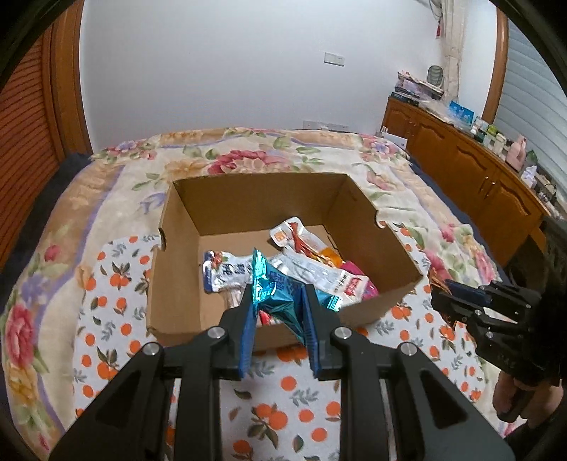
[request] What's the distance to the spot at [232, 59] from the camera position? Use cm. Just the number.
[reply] 111.5
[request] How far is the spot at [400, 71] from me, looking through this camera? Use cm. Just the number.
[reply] 130.5
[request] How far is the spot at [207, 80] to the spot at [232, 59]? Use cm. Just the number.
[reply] 23.3
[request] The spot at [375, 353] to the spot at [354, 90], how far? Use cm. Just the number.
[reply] 194.3
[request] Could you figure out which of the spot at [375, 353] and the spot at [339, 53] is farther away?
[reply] spot at [339, 53]
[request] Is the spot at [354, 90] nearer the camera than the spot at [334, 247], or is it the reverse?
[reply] spot at [334, 247]
